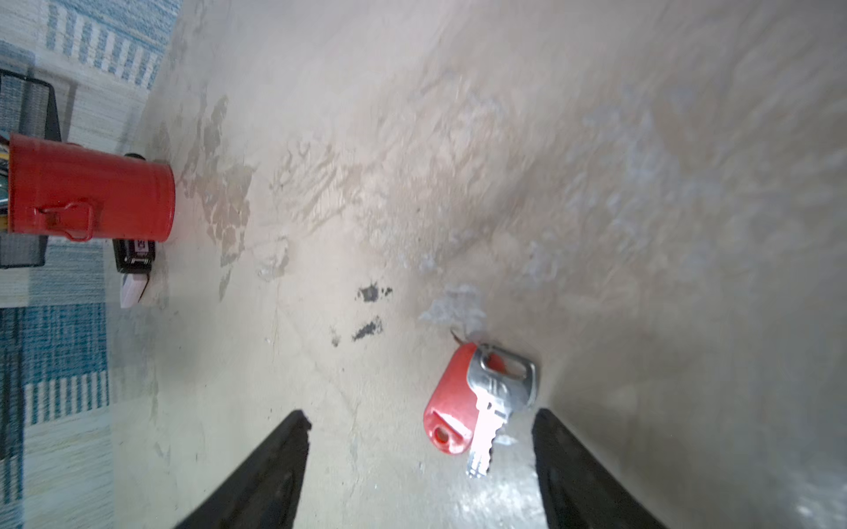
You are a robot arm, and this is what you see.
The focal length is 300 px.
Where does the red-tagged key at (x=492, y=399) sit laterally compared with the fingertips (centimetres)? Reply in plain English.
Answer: I'd say 2.7 centimetres right.
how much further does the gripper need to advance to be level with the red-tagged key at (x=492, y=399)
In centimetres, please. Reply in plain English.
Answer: 1.2 centimetres in the pointing direction.
